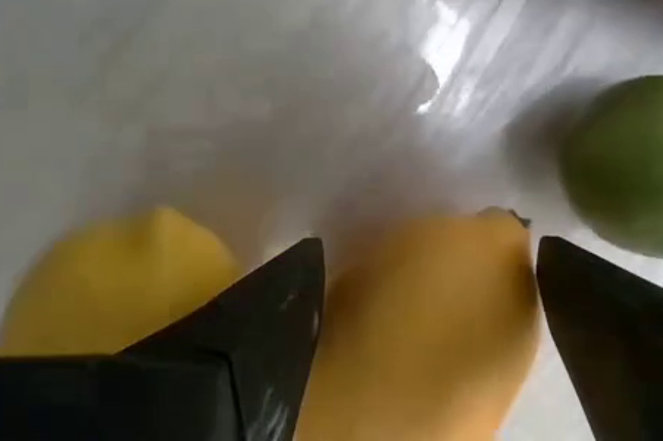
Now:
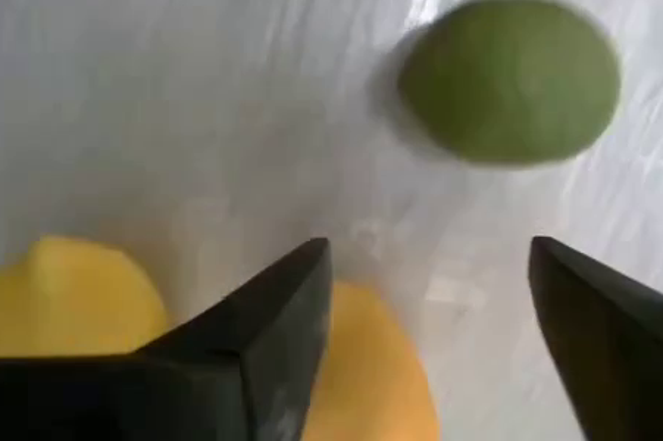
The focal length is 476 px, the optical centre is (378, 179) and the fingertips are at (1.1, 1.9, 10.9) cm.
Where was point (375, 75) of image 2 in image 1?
[518, 120]
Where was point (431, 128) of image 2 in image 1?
[572, 191]
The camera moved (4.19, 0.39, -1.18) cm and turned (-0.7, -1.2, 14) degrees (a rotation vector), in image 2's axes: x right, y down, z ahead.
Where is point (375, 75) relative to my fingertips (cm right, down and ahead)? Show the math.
Match in image 1: (518, 120)
Lens distortion: small
Corrected for the turn = (518, 120) rotated by (0.7, 1.2, -14) degrees = (510, 80)
Parallax in x = 510 - 375 = 135 px
Pixels from centre = 510 - 378 = 132 px
Depth = (focal length × move right - pixels from centre × move ahead) / parallax = (476 × 4.19 - 132 × (-1.18)) / 135 = (1994.44 - (-155.76)) / 135 = 2150.2 / 135 = 15.9 cm
Right of the camera = (x - centre x) × depth / focal length = (375 - 378) × 15.9 / 476 = -0.1 cm
Down from the camera = (y - centre y) × depth / focal length = (75 - 179) × 15.9 / 476 = -3.5 cm
From the fingertips = (right, down, depth) - fingertips = (-0.1, -3.5, 15.9) - (1.1, 1.9, 10.9) = (-1.2, -5.4, 5.0) cm
Would the fingertips close on that exact spot? no
